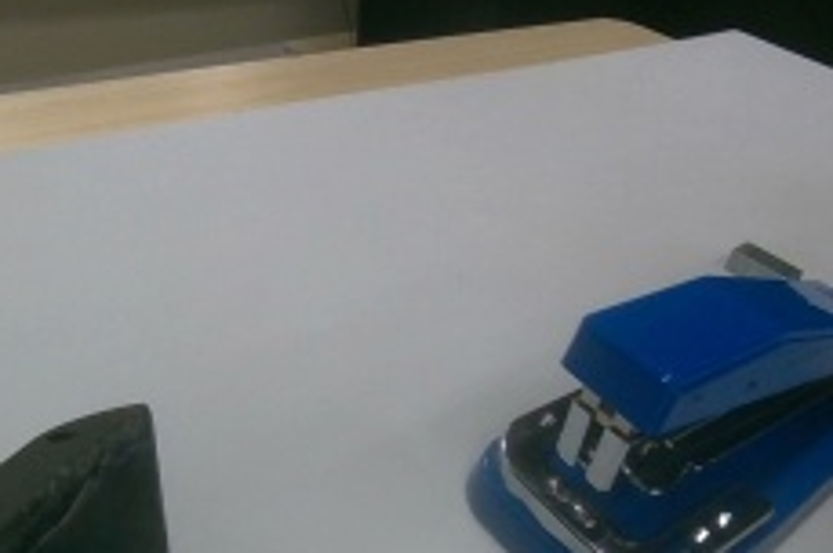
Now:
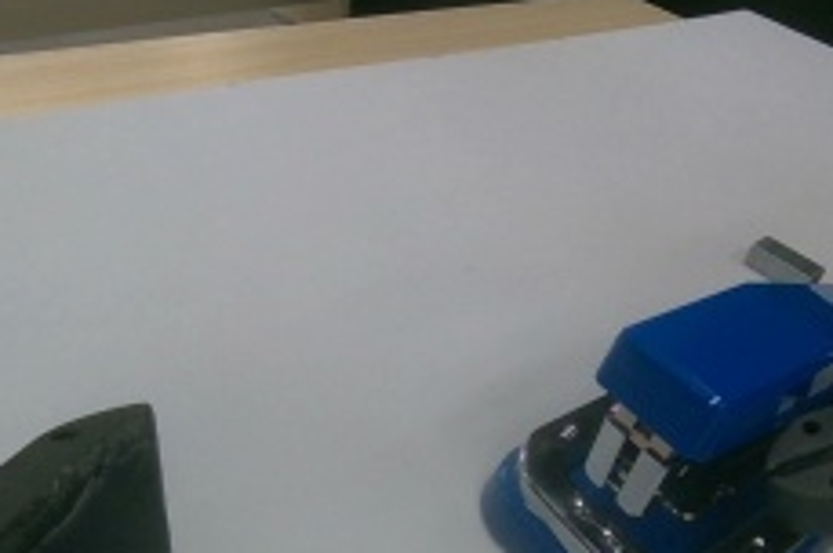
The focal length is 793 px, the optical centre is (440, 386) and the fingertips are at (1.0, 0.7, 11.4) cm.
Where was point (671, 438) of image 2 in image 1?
[629, 415]
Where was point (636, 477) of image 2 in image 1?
[602, 454]
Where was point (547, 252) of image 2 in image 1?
[532, 261]
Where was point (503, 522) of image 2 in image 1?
[487, 505]
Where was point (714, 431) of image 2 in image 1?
[667, 406]
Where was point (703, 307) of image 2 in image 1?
[663, 296]
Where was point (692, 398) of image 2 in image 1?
[645, 376]
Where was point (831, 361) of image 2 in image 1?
[781, 345]
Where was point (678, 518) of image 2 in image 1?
[645, 493]
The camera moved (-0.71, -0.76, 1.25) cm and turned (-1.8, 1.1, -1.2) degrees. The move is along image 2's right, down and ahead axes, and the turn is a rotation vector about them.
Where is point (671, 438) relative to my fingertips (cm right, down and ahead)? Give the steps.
Match in image 1: (629, 415)
Lens distortion: small
With the camera's turn undone = (629, 415) rotated by (1.8, -1.1, 1.2) degrees = (612, 394)
Disparity in x = 612 - 671 = -59 px
Pixels from centre = 612 - 440 = 172 px
Depth = (focal length * move right - pixels from centre * move ahead) / disparity = (793 * (-0.71) - 172 * 1.25) / (-59) = (-563.03 - 215) / (-59) = -778.03 / (-59) = 13.2 cm
Right of the camera = (x - centre x) * depth / focal length = (671 - 440) * 13.2 / 793 = 3.8 cm
Down from the camera = (y - centre y) * depth / focal length = (438 - 386) * 13.2 / 793 = 0.9 cm
From the fingertips = (right, down, depth) - fingertips = (3.8, 0.9, 13.2) - (1.0, 0.7, 11.4) = (2.8, 0.2, 1.8) cm
Between the fingers? no
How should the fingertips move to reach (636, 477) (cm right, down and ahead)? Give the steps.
Match in image 1: (602, 454)
Lens distortion: small
With the camera's turn undone = (602, 454) rotated by (1.8, -1.1, 1.2) degrees = (585, 432)
Disparity in x = 585 - 636 = -51 px
Pixels from centre = 585 - 440 = 145 px
Depth = (focal length * move right - pixels from centre * move ahead) / disparity = (793 * (-0.71) - 145 * 1.25) / (-51) = (-563.03 - 181.25) / (-51) = -744.28 / (-51) = 14.6 cm
Right of the camera = (x - centre x) * depth / focal length = (636 - 440) * 14.6 / 793 = 3.6 cm
Down from the camera = (y - centre y) * depth / focal length = (477 - 386) * 14.6 / 793 = 1.7 cm
From the fingertips = (right, down, depth) - fingertips = (3.6, 1.7, 14.6) - (1.0, 0.7, 11.4) = (2.6, 1.0, 3.2) cm
Between the fingers? no
